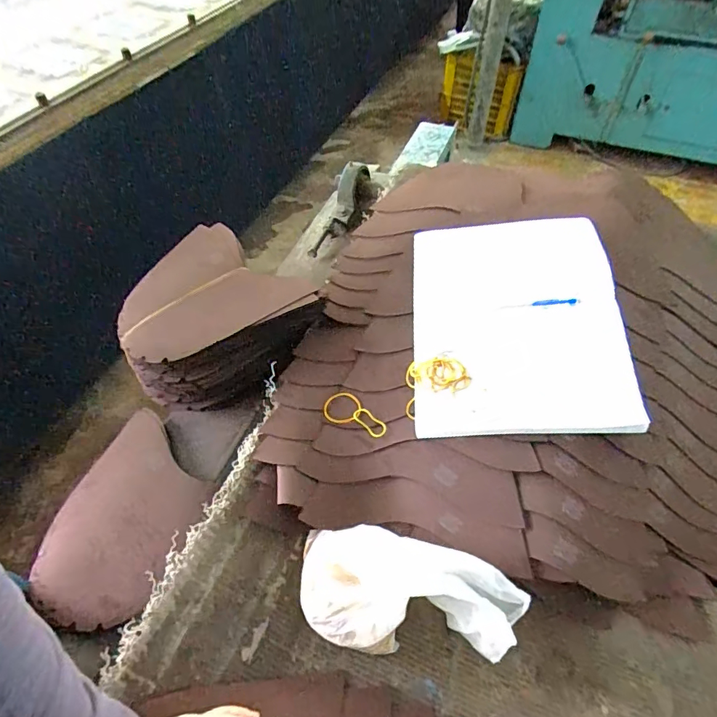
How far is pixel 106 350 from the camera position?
52.63 inches

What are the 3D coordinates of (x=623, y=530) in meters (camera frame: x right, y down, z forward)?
(0.287, 0.186, 0.499)

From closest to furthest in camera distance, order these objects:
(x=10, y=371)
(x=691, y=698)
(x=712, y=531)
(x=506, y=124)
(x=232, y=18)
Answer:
(x=691, y=698), (x=712, y=531), (x=10, y=371), (x=232, y=18), (x=506, y=124)

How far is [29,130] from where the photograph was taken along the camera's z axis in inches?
39.55

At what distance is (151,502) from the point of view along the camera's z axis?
0.594m

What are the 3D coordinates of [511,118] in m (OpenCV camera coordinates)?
(0.739, -1.159, 2.229)

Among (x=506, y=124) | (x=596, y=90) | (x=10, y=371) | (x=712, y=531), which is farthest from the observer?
(x=506, y=124)

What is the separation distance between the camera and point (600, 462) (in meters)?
0.512

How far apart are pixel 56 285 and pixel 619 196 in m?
1.192

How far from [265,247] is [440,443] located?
1.539 meters

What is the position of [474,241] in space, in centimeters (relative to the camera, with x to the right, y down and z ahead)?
(17.0, -17.1, 67.6)

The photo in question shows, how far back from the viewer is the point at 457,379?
0.568m

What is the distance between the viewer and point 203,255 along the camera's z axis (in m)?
0.709

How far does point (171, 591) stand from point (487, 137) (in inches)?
94.27

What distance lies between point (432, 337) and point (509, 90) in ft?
6.763

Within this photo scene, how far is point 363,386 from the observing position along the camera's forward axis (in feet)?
1.994

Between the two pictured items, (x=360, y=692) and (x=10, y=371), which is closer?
(x=360, y=692)

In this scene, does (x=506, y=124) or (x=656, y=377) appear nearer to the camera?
(x=656, y=377)

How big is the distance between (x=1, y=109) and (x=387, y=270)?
43.23 inches

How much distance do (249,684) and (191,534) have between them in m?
0.158

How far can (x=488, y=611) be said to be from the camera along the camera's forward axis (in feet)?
1.453

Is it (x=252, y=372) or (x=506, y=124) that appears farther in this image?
(x=506, y=124)

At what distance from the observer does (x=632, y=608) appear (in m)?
0.480
